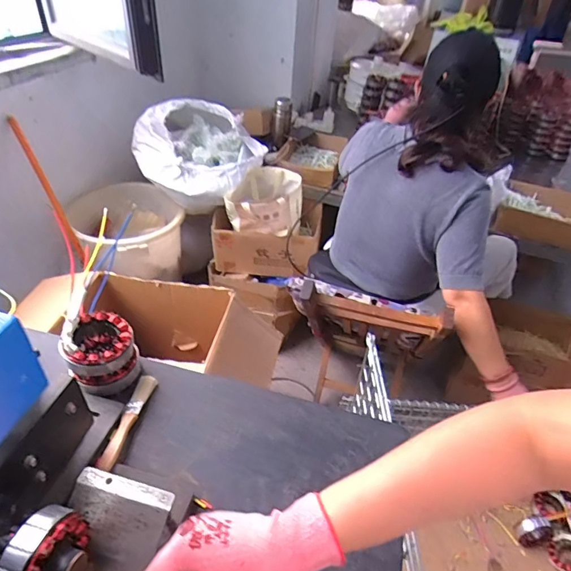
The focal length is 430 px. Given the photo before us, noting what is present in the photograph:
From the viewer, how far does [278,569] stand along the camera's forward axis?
0.949 ft

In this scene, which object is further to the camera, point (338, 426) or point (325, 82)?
point (325, 82)

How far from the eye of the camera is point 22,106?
1.30 m

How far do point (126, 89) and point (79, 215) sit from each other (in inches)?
19.35

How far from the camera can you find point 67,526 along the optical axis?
0.36 metres

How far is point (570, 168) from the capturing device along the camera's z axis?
5.408 feet

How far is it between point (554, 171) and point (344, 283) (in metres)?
1.30

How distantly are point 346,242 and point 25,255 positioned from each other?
3.276 feet

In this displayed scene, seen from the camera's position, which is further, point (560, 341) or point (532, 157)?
point (532, 157)

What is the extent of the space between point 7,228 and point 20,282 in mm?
167

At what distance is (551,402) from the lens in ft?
1.08

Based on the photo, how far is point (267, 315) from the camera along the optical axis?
153.8 cm

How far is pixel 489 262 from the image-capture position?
1283 mm

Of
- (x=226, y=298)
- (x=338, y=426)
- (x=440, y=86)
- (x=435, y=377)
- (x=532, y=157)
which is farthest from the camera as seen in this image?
(x=532, y=157)

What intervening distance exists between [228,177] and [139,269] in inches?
17.03

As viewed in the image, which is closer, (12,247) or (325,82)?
(12,247)

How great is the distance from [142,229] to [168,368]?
47.86 inches

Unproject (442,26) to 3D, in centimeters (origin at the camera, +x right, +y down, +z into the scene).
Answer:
(67.4, -111.2, 183.5)

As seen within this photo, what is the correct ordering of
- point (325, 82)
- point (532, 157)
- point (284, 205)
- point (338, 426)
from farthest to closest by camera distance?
point (325, 82) > point (532, 157) > point (284, 205) > point (338, 426)

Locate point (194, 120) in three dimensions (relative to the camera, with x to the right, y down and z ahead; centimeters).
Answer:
(-31.2, -56.7, 146.8)

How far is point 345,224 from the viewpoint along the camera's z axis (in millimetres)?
1122

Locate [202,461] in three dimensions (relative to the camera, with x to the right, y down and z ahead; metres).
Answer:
(-0.101, 0.214, 0.518)

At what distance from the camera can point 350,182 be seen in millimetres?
1055
